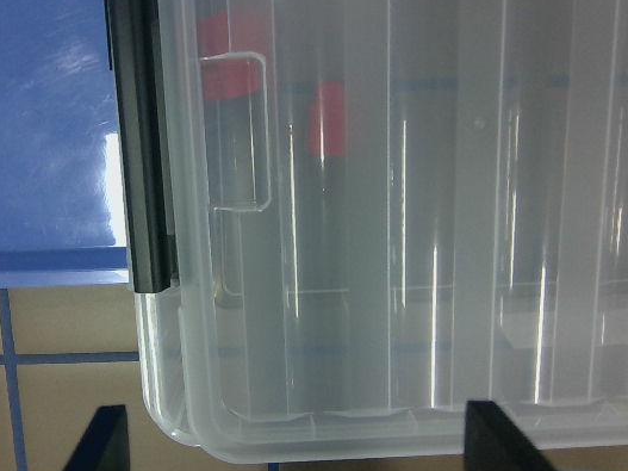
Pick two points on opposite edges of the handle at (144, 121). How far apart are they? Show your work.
True size: about 2.4 cm
Edge pixels: (119, 123), (164, 120)
Size in pixels = sqrt((164 - 119)^2 + (123 - 120)^2) = 45 px
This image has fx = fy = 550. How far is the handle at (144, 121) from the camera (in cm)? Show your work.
Depth = focal length * true size / size in pixels = 550 * 2.4 / 45 = 29.3 cm
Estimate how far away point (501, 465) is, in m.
0.12
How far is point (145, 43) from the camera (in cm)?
28.4
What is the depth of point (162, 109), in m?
0.29
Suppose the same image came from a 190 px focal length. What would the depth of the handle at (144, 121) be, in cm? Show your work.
Depth = focal length * true size / size in pixels = 190 * 2.4 / 45 = 10.1 cm
